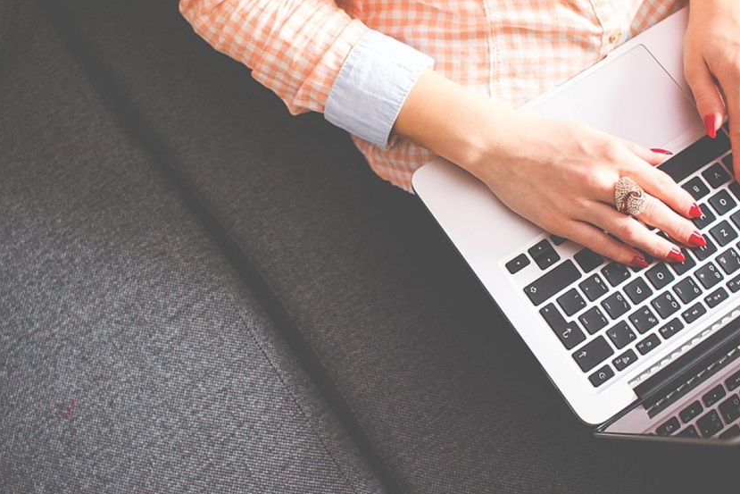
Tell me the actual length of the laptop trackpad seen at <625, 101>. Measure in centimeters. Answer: 12.0 cm.
